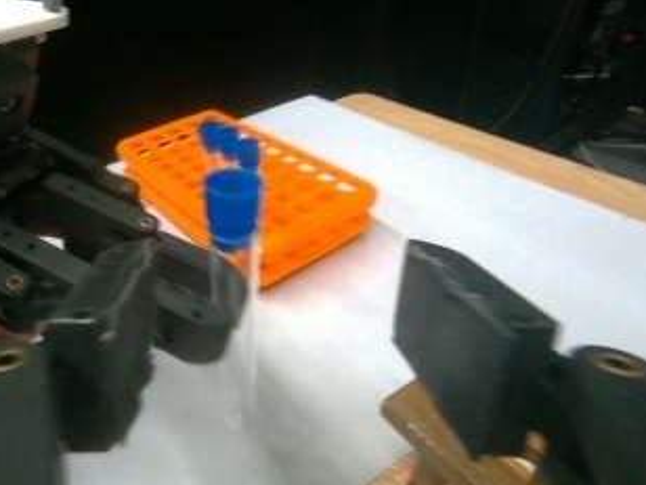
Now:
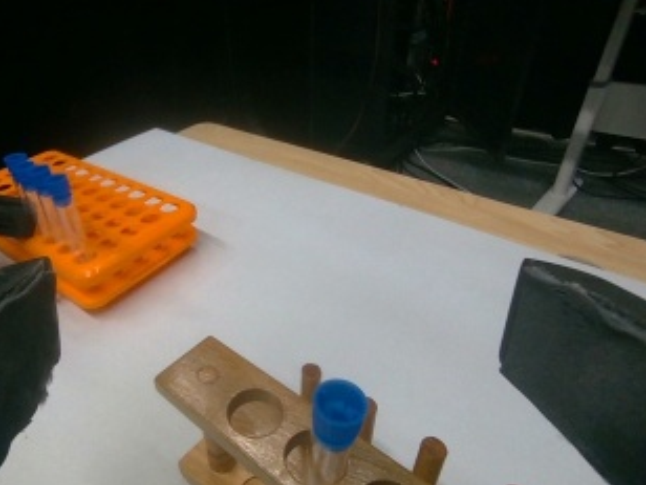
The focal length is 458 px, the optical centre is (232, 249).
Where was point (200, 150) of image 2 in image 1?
[362, 123]
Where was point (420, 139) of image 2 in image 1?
[589, 131]
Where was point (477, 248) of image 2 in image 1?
out of view
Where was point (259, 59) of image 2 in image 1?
[411, 27]
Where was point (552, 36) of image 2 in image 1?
out of view
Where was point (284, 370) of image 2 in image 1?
hidden
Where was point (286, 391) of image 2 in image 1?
hidden
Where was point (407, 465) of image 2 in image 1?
out of view
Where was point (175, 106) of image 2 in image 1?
[311, 72]
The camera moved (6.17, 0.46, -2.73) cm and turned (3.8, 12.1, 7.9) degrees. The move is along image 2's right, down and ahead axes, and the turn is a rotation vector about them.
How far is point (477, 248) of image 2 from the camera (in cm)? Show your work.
In image 1: out of view, so can't triangulate
Depth by eye ≈ 38.9 cm
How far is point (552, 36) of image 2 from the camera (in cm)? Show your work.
In image 1: out of view, so can't triangulate
Depth by eye ≈ 175.9 cm
